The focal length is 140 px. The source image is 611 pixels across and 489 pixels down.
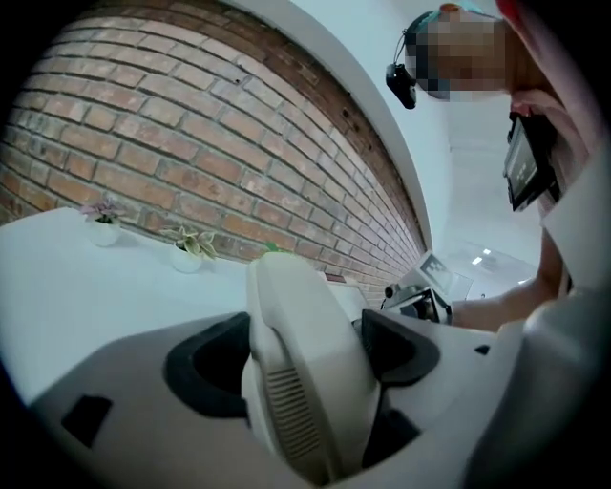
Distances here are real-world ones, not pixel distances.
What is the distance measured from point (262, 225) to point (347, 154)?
0.411 meters

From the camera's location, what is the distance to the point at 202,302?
17.5 cm

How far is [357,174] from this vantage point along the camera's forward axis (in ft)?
1.770

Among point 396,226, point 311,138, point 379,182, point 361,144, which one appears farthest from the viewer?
point 396,226

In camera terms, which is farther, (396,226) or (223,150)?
(396,226)

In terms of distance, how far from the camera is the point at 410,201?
2.902 ft

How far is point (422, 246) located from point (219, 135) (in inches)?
87.83

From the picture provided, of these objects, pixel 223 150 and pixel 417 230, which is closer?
pixel 223 150

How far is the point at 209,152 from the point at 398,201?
99.1 cm

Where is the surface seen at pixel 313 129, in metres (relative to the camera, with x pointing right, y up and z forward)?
(0.022, 0.353, 0.377)

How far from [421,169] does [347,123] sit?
1.705 feet

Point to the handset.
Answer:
(299, 314)

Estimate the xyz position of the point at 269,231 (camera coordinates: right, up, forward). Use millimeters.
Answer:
(-105, 34, 403)

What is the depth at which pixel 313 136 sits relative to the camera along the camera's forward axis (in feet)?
1.263

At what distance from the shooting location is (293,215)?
16.96 inches

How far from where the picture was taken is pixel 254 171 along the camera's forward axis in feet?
1.081

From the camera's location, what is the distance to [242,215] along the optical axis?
0.347 m

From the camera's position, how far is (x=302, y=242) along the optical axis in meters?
0.480
